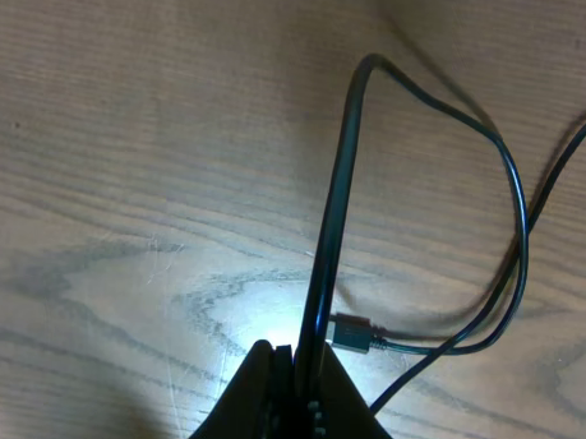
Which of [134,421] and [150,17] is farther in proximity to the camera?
[134,421]

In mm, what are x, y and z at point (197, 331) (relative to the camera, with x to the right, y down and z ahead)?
(-56, 65, 242)

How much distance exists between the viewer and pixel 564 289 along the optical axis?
236 mm

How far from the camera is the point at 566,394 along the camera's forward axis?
245 mm

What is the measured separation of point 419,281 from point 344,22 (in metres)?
0.15

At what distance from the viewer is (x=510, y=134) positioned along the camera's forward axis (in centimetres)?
22.6

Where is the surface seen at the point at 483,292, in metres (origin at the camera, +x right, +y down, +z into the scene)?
(0.109, 0.042, 0.237)

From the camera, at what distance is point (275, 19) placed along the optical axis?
219 millimetres

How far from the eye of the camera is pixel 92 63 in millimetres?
223

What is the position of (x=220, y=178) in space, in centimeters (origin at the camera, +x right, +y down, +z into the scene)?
(-4.0, -2.3, 23.0)

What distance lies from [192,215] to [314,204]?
69 millimetres

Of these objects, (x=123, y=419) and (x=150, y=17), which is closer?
(x=150, y=17)

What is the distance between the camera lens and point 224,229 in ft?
0.77

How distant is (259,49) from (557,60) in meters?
0.16

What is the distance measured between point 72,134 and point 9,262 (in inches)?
3.31

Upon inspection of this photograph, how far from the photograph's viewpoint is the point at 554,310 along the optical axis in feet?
0.78

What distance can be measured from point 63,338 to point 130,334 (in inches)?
1.62

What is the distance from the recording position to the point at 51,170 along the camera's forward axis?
0.23m

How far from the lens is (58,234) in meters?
0.24

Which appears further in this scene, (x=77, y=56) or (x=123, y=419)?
(x=123, y=419)
